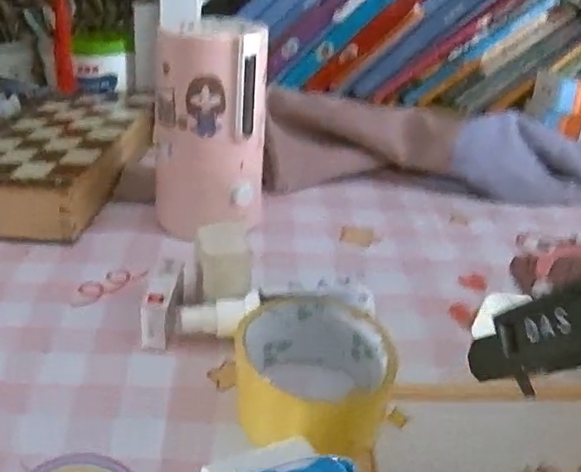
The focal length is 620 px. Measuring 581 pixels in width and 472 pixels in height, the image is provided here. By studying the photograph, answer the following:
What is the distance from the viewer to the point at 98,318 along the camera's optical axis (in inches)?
15.46

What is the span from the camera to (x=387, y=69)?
72.1cm

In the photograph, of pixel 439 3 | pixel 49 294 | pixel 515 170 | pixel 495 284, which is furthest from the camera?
pixel 439 3

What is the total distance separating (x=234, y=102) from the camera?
0.439 meters

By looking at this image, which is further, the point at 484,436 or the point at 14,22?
the point at 14,22

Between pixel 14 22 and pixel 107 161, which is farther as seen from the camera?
pixel 14 22

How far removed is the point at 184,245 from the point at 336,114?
22.3 cm

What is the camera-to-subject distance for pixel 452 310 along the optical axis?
16.84 inches

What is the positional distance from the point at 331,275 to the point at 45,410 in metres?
0.228

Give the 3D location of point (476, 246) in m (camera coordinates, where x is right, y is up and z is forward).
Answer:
(0.161, -0.006, 0.520)

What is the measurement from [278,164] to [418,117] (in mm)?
156

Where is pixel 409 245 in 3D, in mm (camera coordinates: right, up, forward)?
(99, -6, 510)

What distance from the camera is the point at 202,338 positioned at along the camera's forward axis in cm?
38.1

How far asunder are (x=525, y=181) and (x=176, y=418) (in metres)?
0.451

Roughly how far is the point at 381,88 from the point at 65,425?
0.560m

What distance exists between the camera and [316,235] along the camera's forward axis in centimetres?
51.0

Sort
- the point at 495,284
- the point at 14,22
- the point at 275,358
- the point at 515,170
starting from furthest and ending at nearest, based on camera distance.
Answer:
the point at 14,22 > the point at 515,170 > the point at 495,284 > the point at 275,358

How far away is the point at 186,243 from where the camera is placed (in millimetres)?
484

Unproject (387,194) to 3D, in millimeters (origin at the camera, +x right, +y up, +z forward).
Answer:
(93, 41, 596)

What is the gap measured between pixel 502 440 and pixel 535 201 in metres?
0.362

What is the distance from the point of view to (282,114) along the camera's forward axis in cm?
60.5

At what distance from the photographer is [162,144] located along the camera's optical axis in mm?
466

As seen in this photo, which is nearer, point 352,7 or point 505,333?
point 505,333
